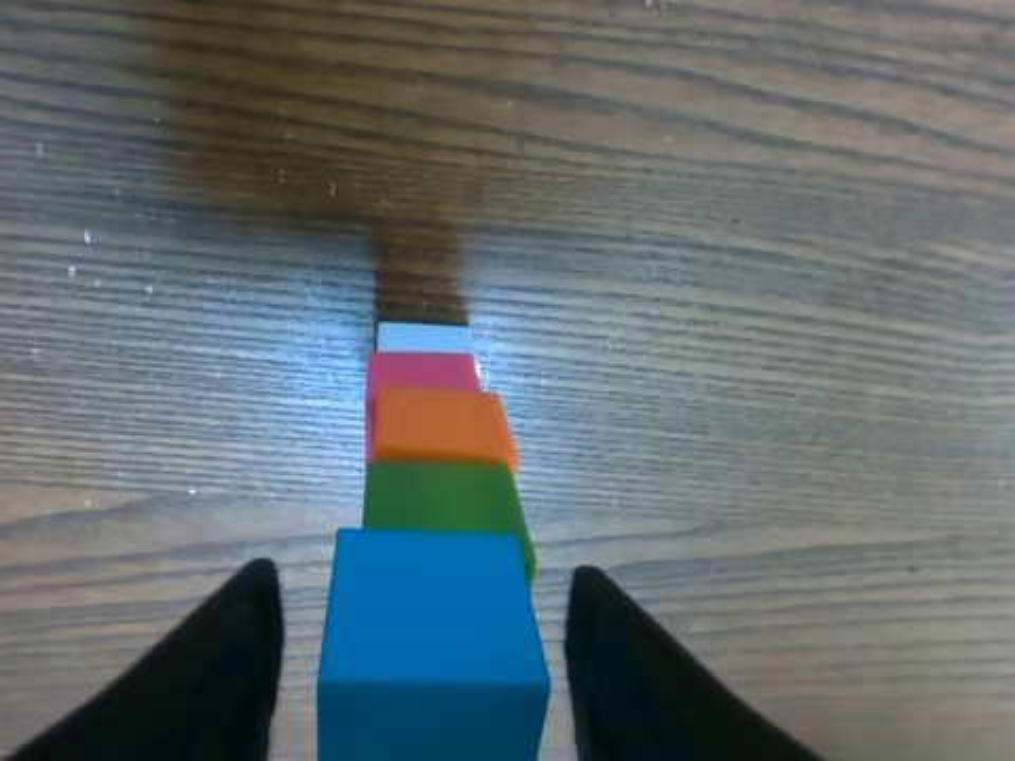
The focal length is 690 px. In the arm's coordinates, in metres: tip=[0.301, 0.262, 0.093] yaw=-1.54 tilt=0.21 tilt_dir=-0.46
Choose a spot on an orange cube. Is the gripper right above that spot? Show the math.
Orange cube: pixel (438, 423)
Going straight down, the gripper lands at: (426, 592)
Error right in the image ≈ 0.004 m
Error up in the image ≈ 0.008 m
Image right, in the arm's axes = (cos(yaw), sin(yaw)) = (cos(-1.54), sin(-1.54)) = (0.031, -1.000)
Image up, in the arm's axes = (-sin(yaw), cos(yaw)) = (1.000, 0.031)
Move = error right × image right + error up × image up = 0.004 × (0.031, -1.000) + 0.008 × (1.000, 0.031) = (0.008, -0.004) m
Target = tip + move = (0.301, 0.262) + (0.008, -0.004) = (0.309, 0.258) m
Distance to move = √(0.008² + (-0.004)²) = 0.009 m
Lined up (within 0.02 m)? 0.009 < 0.02, so yes
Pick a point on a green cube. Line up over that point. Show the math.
Green cube: pixel (426, 495)
Going straight down, the gripper lands at: (426, 592)
Error right in the image ≈ 0.001 m
Error up in the image ≈ 0.005 m
Image right, in the arm's axes = (cos(yaw), sin(yaw)) = (cos(-1.54), sin(-1.54)) = (0.031, -1.000)
Image up, in the arm's axes = (-sin(yaw), cos(yaw)) = (1.000, 0.031)
Move = error right × image right + error up × image up = 0.001 × (0.031, -1.000) + 0.005 × (1.000, 0.031) = (0.005, -0.001) m
Target = tip + move = (0.301, 0.262) + (0.005, -0.001) = (0.306, 0.261) m
Distance to move = √(0.005² + (-0.001)²) = 0.005 m
Already lined up (within 0.02 m)? 0.005 < 0.02, so yes
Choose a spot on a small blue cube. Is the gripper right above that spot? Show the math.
Small blue cube: pixel (434, 675)
Going straight down, the gripper lands at: (426, 592)
Error right in the image ≈ 0.000 m
Error up in the image ≈ 0.006 m, after correcting for the viewing angle (in raw pixels, the point is below the landing spot)
Image right, in the arm's axes = (cos(yaw), sin(yaw)) = (cos(-1.54), sin(-1.54)) = (0.031, -1.000)
Image up, in the arm's axes = (-sin(yaw), cos(yaw)) = (1.000, 0.031)
Move = error right × image right + error up × image up = 0.000 × (0.031, -1.000) + 0.006 × (1.000, 0.031) = (0.006, 0.000) m
Target = tip + move = (0.301, 0.262) + (0.006, 0.000) = (0.307, 0.262) m
Distance to move = √(0.006² + 0.000²) = 0.006 m
Lined up (within 0.02 m)? 0.006 < 0.02, so yes
